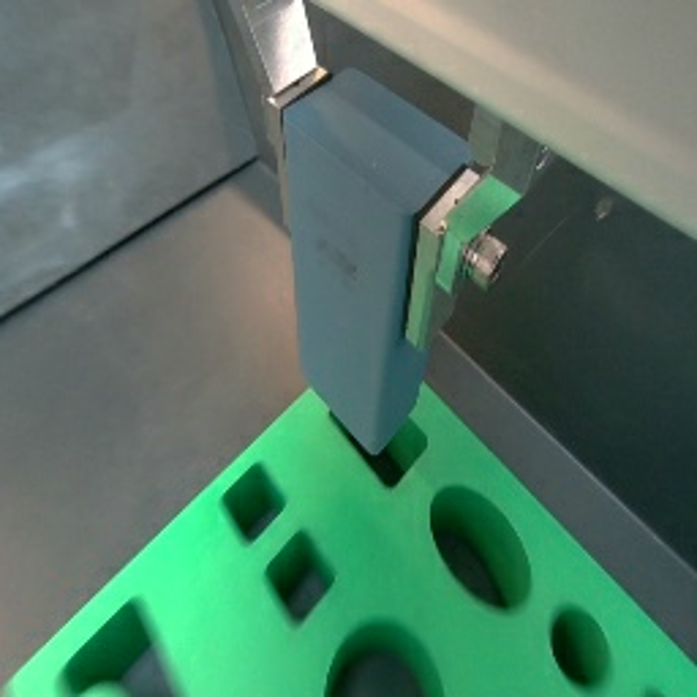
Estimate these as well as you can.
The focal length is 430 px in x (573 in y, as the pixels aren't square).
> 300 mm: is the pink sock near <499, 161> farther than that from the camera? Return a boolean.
There isn't a pink sock in this view.
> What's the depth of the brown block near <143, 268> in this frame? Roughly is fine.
I don't see a brown block.
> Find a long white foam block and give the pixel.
I'd need a view that shows the long white foam block, and this one doesn't.
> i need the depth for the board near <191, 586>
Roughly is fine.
Around 205 mm.
